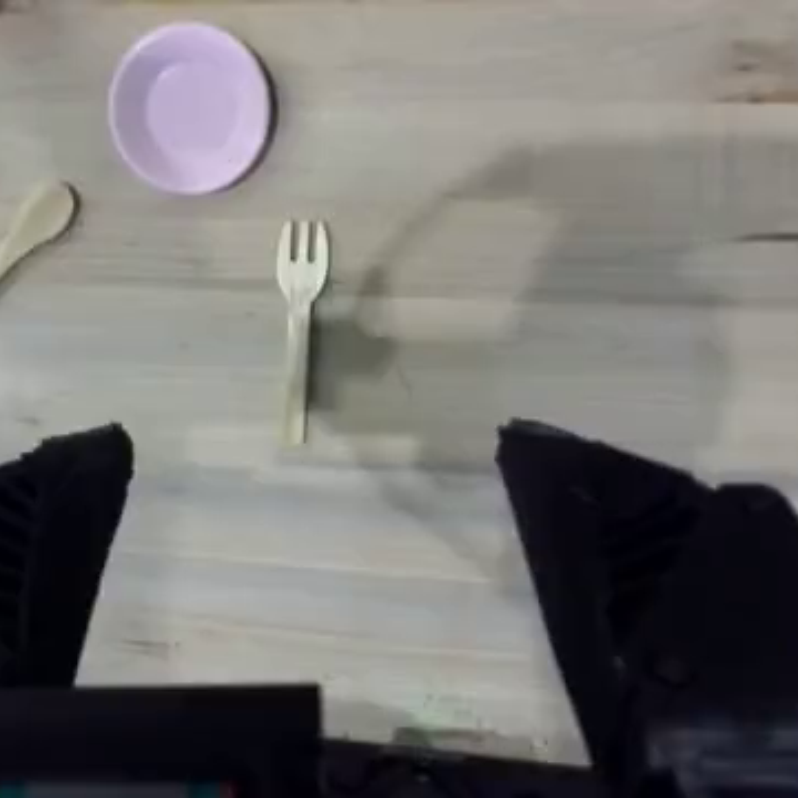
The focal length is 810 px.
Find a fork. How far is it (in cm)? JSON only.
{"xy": [298, 333], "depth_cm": 40.6}
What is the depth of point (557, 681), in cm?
41.7
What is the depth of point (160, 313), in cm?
41.7
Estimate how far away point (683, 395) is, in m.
0.38
